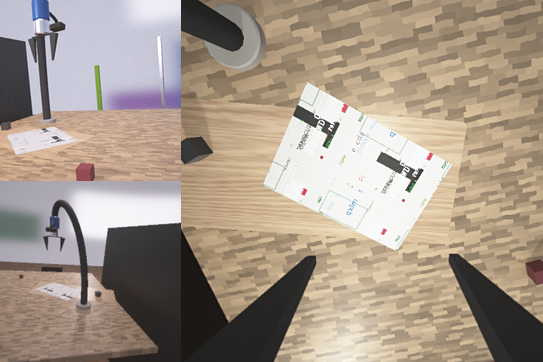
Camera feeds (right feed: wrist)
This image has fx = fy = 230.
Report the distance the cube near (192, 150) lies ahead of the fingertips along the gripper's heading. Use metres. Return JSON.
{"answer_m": 0.259}
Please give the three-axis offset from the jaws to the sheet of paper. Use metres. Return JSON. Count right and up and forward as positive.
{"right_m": -0.053, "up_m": 0.003, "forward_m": 0.291}
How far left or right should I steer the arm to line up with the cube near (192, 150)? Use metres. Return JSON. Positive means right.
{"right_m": -0.321}
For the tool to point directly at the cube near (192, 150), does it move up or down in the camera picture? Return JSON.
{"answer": "up"}
